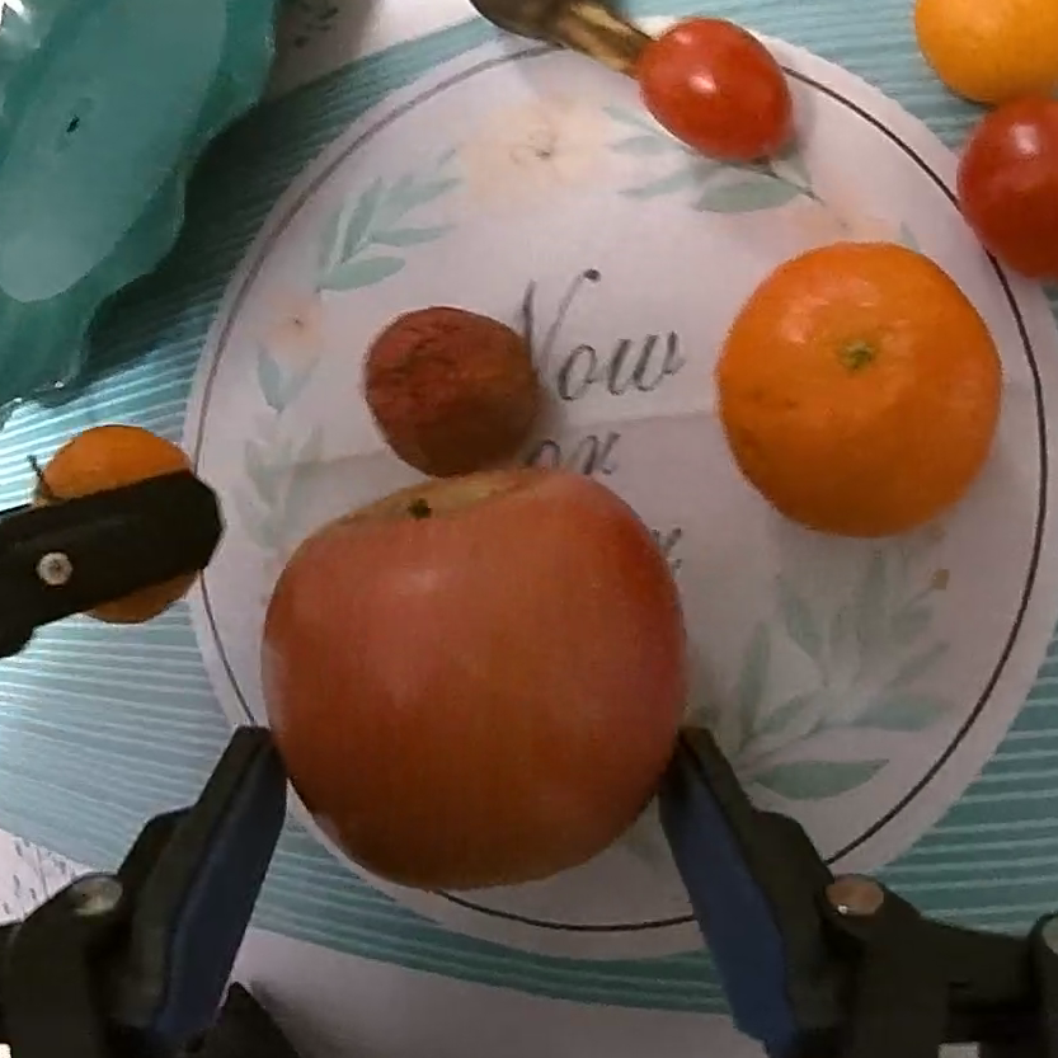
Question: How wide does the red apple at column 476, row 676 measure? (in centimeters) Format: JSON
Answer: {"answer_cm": 5.9}

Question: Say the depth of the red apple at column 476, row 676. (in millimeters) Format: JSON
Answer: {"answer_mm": 91}

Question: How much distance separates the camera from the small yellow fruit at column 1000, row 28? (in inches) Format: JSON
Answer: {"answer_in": 3.5}

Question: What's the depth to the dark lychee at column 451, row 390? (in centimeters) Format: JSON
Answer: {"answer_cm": 13.5}

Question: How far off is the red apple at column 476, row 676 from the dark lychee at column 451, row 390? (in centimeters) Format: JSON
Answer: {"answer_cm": 6.1}

